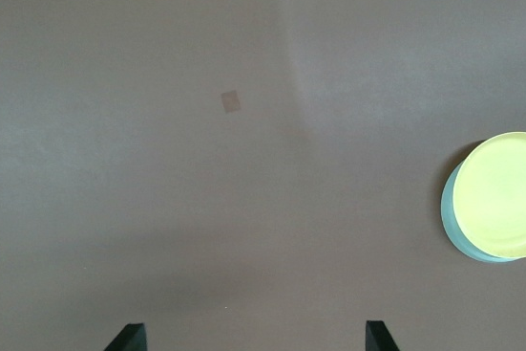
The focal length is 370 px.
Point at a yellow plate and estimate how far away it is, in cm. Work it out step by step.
Location: (516, 188)
Edge pixels: (515, 132), (515, 257)
Size in the image = 257 - 132 = 125 px
Actual size: about 18.7 cm
Distance from the camera = focal length * actual size / size in the image = 370 * 18.7 / 125 = 55.4 cm
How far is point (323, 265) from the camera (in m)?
0.579
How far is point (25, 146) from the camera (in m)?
0.561
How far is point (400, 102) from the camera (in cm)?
55.7
